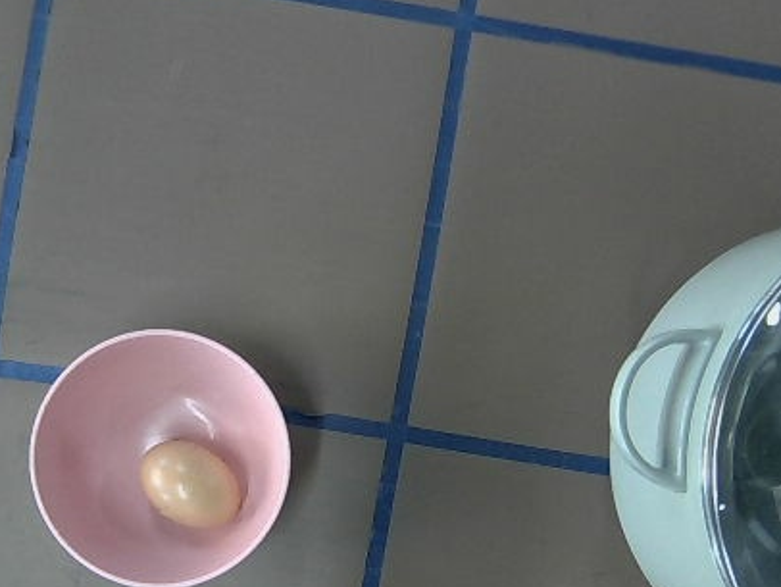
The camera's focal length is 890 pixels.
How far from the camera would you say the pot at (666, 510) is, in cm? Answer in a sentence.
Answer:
From the lens, the pot at (666, 510) is about 42 cm away.
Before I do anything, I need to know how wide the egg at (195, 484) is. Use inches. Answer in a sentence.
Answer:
The egg at (195, 484) is roughly 2 in across.
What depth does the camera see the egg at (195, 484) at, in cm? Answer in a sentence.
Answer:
The egg at (195, 484) sits 48 cm from the camera.
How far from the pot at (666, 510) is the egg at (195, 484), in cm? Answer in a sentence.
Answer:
The direct distance between the egg at (195, 484) and the pot at (666, 510) works out to 24 cm.
